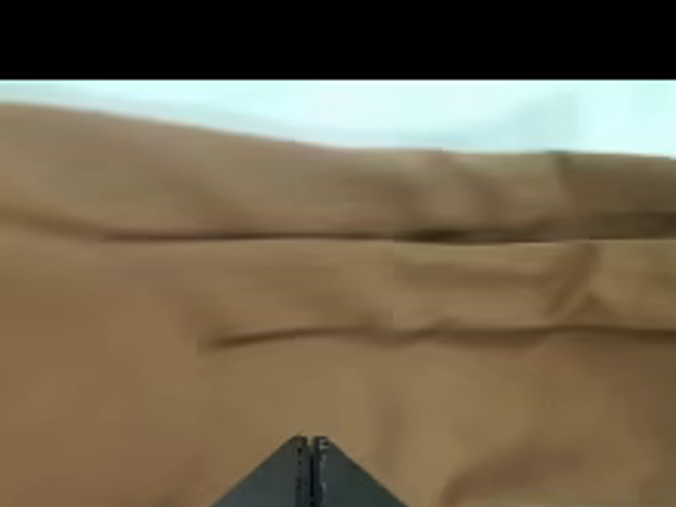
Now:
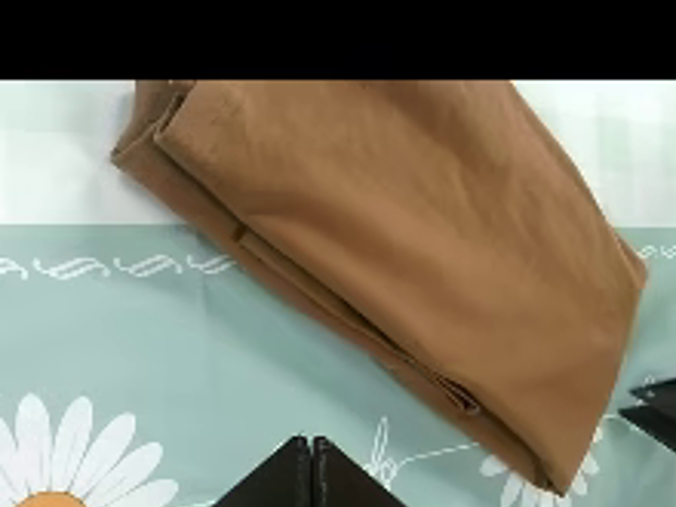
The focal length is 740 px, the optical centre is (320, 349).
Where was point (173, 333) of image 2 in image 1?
out of view
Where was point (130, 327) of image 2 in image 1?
out of view
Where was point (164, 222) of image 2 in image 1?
out of view
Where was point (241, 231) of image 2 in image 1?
out of view
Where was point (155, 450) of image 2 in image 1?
out of view
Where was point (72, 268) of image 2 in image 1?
out of view
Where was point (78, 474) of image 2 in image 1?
out of view
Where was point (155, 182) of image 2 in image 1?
out of view
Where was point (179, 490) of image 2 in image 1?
out of view
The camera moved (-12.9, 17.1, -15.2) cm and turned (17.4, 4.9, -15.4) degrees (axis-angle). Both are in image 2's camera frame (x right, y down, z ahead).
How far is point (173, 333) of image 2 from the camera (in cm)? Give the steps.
Same point in image 1: out of view, so can't triangulate
Depth by eye: about 34.4 cm
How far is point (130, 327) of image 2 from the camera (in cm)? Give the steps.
Same point in image 1: out of view, so can't triangulate
Depth by eye: about 33.3 cm
